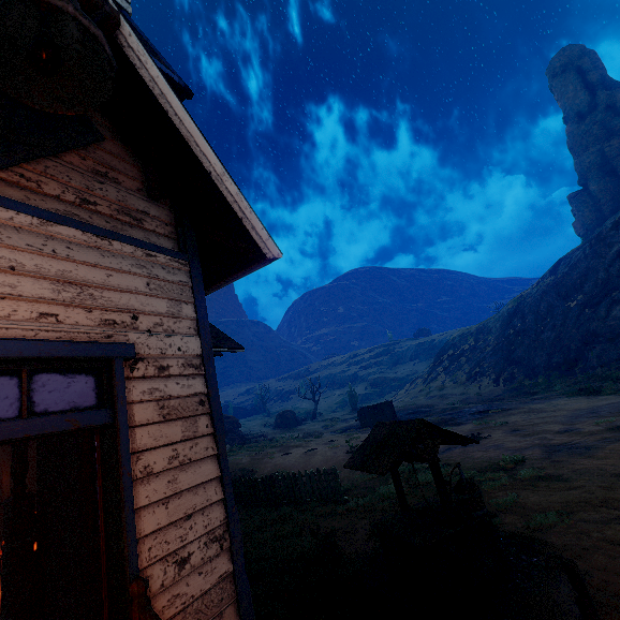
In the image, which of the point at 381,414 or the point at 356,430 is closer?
the point at 356,430

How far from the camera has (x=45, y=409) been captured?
5.64m

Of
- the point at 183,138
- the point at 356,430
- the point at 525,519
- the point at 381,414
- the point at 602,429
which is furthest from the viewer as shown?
the point at 381,414

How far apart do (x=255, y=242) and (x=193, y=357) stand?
1678 mm

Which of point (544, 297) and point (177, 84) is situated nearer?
point (177, 84)

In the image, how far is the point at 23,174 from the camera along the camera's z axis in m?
2.92

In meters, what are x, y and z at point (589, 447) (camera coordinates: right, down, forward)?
(8.00, 3.95, 10.26)

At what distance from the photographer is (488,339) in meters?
42.8

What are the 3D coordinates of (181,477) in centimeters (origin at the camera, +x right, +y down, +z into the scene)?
(-121, 157, 322)

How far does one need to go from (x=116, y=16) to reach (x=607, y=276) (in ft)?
134

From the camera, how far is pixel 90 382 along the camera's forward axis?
506 cm

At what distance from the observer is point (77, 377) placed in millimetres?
5262

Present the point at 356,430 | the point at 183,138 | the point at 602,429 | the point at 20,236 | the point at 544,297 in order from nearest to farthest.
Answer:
the point at 20,236 < the point at 183,138 < the point at 602,429 < the point at 356,430 < the point at 544,297

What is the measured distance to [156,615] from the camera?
2399 millimetres

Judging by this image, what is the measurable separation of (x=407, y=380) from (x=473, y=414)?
148 ft

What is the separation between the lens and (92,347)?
9.06 feet

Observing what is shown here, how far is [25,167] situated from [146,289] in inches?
57.8

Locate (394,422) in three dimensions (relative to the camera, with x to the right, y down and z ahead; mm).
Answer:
(1507, 2024, 6319)

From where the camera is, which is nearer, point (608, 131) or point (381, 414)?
point (381, 414)

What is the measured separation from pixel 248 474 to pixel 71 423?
641 inches

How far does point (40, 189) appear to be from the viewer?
2.99m

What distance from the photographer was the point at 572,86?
49162mm

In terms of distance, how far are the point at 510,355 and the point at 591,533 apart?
33.8 meters
